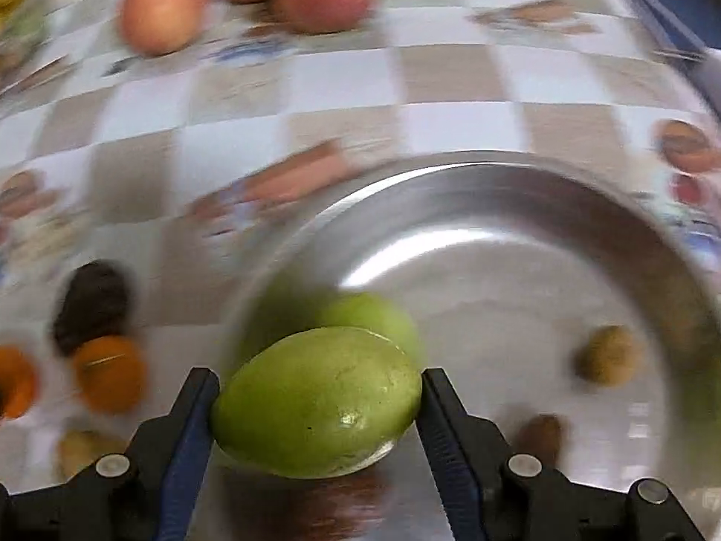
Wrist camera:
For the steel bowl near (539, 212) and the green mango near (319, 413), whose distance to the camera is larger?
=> The steel bowl.
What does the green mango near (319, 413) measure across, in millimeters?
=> Approx. 51 mm.
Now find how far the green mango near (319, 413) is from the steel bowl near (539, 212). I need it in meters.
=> Approx. 0.155 m.
